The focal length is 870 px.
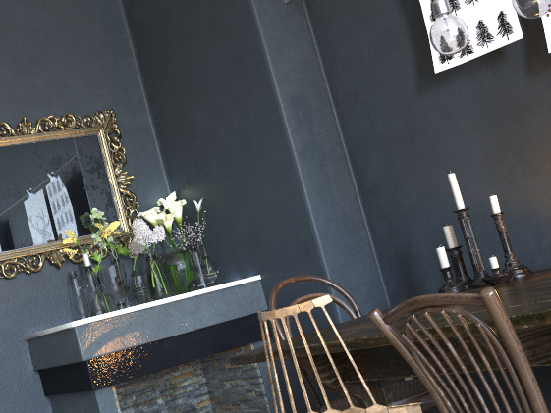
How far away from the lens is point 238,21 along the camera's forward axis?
13.2ft

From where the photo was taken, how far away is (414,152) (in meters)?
3.70

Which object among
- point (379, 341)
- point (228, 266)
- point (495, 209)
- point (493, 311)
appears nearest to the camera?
point (493, 311)

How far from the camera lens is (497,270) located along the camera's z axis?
2.96 meters

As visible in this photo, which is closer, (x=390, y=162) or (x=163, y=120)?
(x=390, y=162)

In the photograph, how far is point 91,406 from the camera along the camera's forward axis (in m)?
3.69

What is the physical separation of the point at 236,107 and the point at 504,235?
1.55 m

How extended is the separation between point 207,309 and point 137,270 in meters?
0.67

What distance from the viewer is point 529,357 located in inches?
85.1

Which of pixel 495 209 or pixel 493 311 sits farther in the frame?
pixel 495 209

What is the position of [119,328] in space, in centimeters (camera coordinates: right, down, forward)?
(-67, 53, 372)

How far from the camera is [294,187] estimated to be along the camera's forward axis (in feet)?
12.7

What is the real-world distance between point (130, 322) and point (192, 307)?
1.07ft

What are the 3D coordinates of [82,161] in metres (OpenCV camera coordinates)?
(-1.00, -0.23, 4.44)

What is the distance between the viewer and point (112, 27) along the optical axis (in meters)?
4.75

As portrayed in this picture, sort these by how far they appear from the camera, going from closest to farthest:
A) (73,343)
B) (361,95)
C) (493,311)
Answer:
(493,311) → (73,343) → (361,95)

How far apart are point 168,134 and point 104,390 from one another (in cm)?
154

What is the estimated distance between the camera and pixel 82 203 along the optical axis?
4.38 m

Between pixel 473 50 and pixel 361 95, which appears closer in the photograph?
pixel 473 50

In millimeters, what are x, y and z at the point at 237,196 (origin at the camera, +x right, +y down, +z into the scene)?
(-188, -48, 4238)

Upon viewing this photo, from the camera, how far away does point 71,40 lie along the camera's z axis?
15.0 feet

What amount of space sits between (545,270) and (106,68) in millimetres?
2618

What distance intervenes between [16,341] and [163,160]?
1.29m
